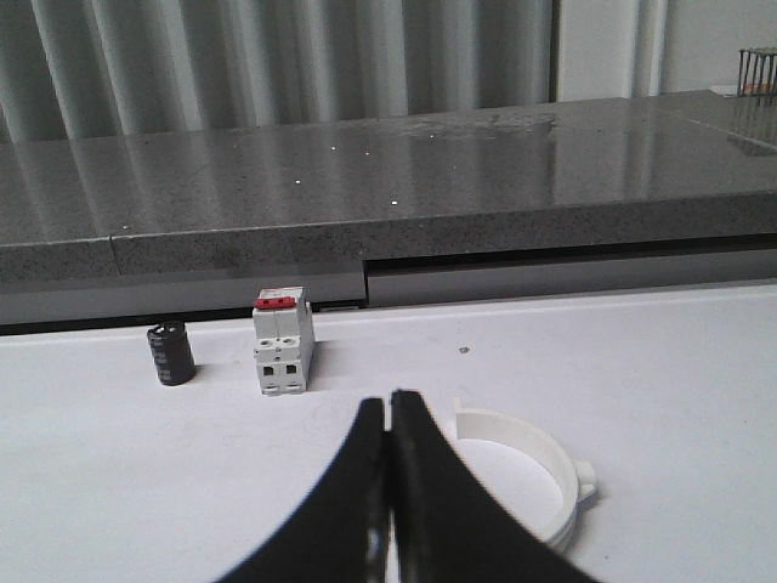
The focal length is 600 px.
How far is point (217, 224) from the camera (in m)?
0.57
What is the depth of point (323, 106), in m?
1.06
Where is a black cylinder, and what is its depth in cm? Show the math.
Position in the image: (168, 340)
Endpoints: (164, 322), (178, 384)
Span in pixels = sqrt((178 - 164)**2 + (384 - 322)**2) = 64 px
Actual span ~ 5.2 cm
Distance from the camera = focal length * actual span / span in pixels = 600 * 5.2 / 64 = 48.8 cm
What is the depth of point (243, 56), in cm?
103.3
